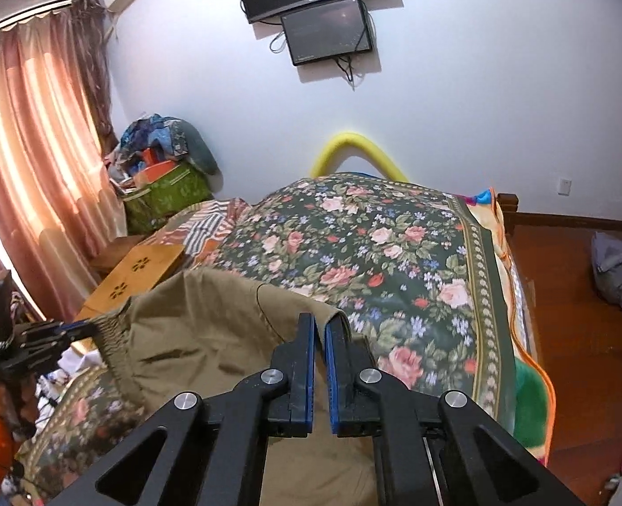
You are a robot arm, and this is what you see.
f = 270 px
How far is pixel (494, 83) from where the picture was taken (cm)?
89.6
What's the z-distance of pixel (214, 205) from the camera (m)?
1.132
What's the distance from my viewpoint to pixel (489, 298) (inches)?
13.8
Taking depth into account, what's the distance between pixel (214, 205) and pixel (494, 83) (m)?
1.431
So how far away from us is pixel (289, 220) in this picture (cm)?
65.6
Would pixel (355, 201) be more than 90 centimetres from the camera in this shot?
no
